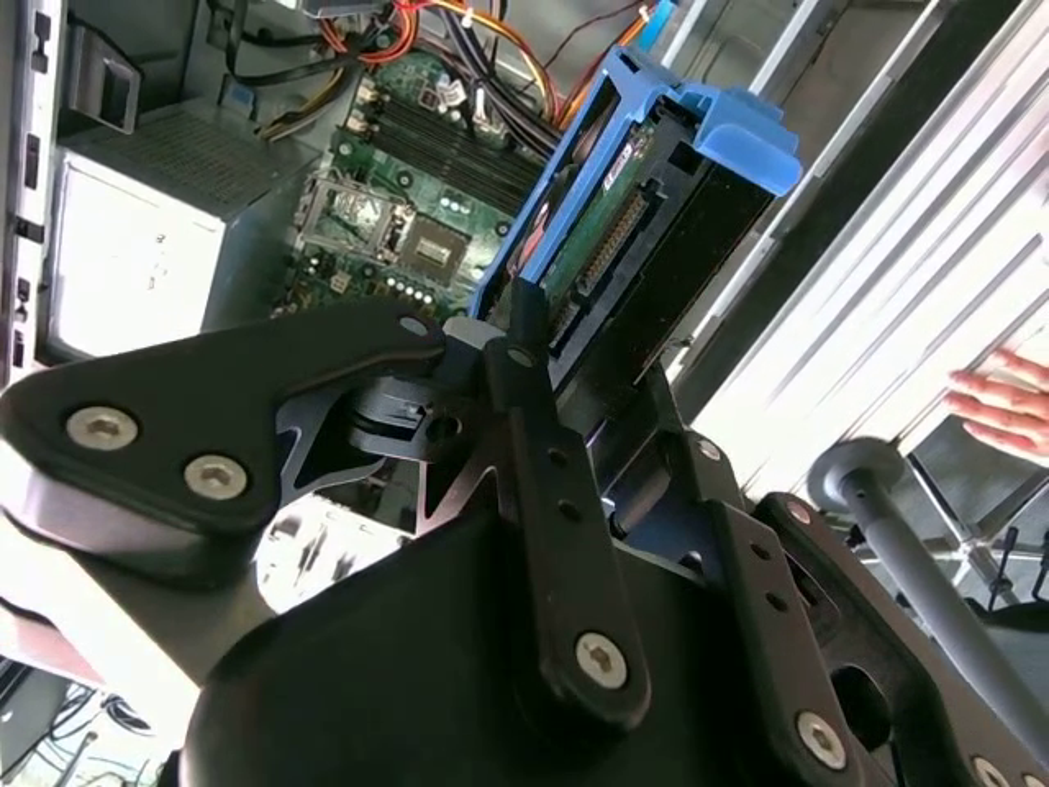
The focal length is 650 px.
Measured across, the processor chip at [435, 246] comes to 40 millimetres.
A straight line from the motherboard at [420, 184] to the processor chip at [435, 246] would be 44 millimetres long.
